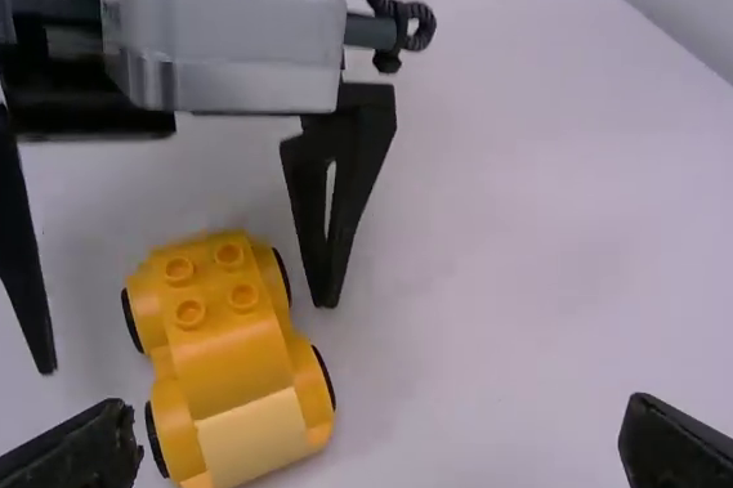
Prompt: Placing ten identical items end to end, which would make the longer row: ten of the paler yellow block at (241, 404) or the pale yellow block at (253, 439)?
Response: The paler yellow block

Prompt: Which way should the camera pan to push the pale yellow block at (253, 439) out of the frame as quickly as possible: left or right?
Response: Right

Prompt: After turning this image 90 degrees to the left, is the paler yellow block at (241, 404) in the bottom or top half?
Response: Bottom

Prompt: Could the robot's hand less easily wrap fully around the pale yellow block at (253, 439) than around the paler yellow block at (241, 404)?
Response: No

